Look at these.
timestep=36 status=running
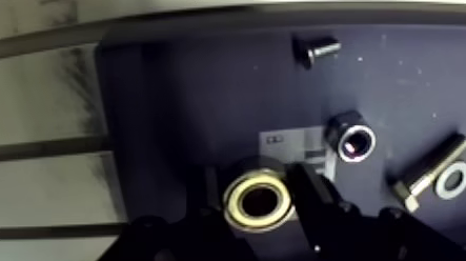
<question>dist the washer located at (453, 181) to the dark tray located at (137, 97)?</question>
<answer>17.1 centimeters</answer>
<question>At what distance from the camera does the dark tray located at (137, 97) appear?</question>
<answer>13.3 centimeters</answer>
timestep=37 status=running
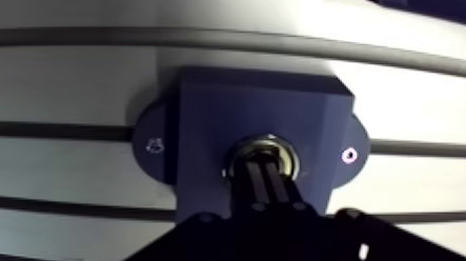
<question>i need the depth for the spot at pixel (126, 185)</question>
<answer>20.9 centimeters</answer>
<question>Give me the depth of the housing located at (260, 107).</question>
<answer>16.9 centimeters</answer>
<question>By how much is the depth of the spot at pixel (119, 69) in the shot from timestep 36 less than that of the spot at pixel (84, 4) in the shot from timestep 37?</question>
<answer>3.7 centimeters</answer>
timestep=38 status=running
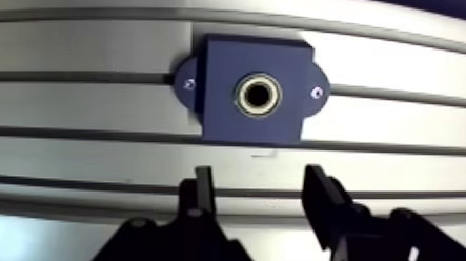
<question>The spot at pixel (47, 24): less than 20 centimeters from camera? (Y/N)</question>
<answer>N</answer>
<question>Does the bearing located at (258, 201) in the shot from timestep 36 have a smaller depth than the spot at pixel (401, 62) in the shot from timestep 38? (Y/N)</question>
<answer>Y</answer>
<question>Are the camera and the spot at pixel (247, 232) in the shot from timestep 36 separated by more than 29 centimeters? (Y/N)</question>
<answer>N</answer>
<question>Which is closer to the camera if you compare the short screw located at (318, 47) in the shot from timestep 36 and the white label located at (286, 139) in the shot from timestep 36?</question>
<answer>the short screw</answer>
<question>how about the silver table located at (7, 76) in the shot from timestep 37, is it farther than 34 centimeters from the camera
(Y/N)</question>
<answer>N</answer>
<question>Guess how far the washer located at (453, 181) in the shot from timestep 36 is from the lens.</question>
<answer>19.8 centimeters</answer>
